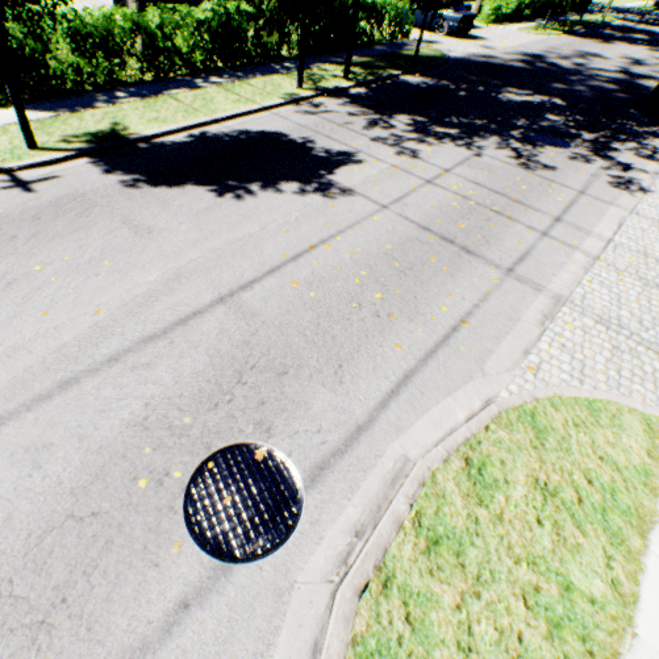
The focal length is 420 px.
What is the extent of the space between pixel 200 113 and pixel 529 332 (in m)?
9.44

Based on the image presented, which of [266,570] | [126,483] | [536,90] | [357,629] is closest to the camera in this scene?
[357,629]

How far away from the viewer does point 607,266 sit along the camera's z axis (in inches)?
313

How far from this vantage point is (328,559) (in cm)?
398

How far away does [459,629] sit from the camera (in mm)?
3715

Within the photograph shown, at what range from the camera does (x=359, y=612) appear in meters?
3.68

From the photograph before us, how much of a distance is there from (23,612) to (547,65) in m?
25.8

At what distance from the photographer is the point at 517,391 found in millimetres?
5624

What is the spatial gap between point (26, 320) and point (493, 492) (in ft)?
19.4

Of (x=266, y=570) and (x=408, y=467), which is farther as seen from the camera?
(x=408, y=467)

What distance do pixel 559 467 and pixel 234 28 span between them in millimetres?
14719

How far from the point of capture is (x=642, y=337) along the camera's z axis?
6.65m

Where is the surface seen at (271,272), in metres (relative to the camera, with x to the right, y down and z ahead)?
(-0.94, -0.92, 6.60)

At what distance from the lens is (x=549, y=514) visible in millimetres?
4484

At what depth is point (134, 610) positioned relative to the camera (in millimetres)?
3511

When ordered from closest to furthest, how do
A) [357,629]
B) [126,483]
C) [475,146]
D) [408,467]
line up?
[357,629], [126,483], [408,467], [475,146]

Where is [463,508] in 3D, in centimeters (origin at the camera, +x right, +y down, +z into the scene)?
(131, 174, 440)

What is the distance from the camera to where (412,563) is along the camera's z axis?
3.99m

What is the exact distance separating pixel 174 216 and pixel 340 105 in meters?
7.74

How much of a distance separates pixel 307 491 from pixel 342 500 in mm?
364

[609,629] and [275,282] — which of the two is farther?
[275,282]

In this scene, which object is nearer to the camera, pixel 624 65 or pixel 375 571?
pixel 375 571

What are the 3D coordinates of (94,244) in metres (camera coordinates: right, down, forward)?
(-3.81, -1.40, 6.51)
